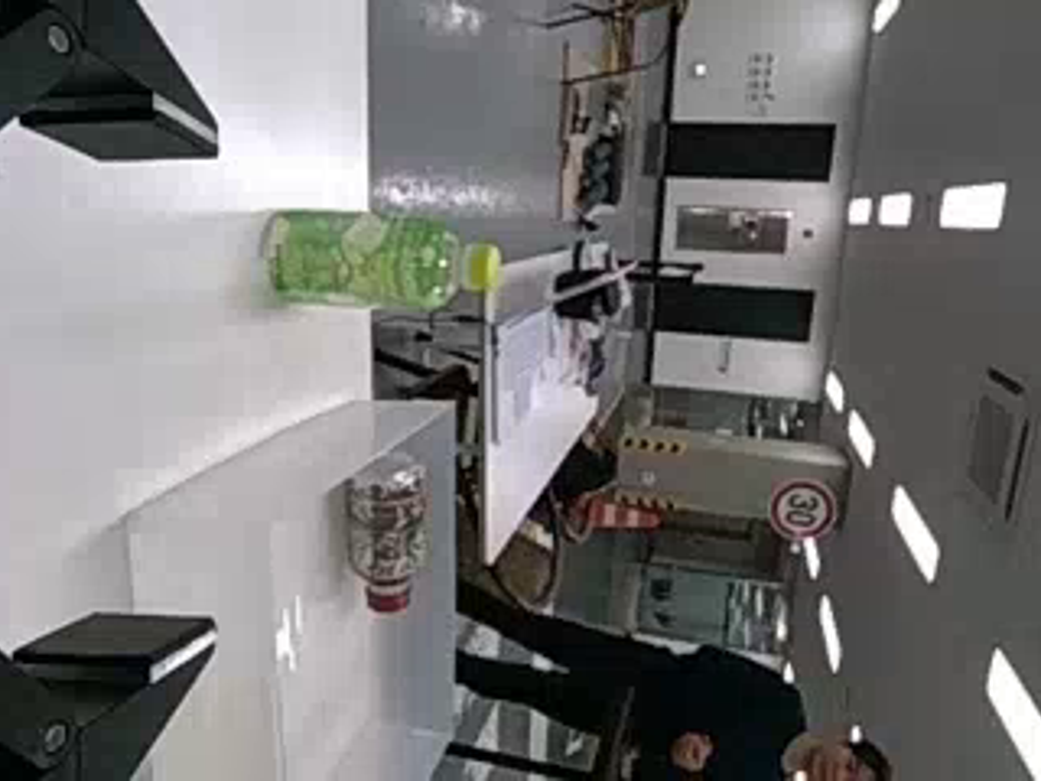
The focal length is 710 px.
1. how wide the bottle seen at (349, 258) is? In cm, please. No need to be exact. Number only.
5
